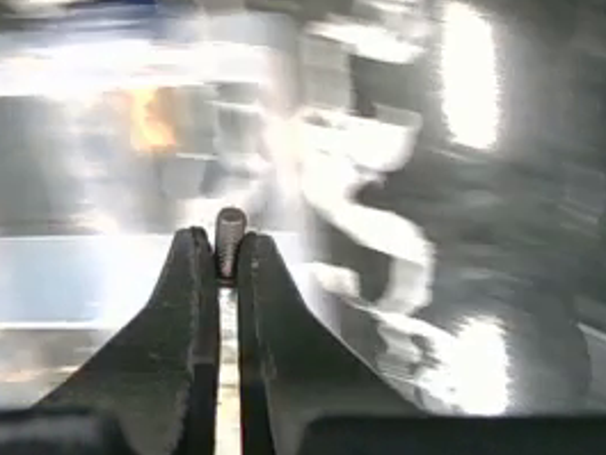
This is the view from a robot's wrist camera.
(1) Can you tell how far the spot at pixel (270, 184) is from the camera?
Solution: 0.239 m
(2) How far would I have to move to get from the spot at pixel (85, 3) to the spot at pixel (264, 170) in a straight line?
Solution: 0.063 m
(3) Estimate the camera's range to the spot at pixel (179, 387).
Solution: 0.084 m
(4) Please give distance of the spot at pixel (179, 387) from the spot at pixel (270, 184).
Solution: 0.157 m
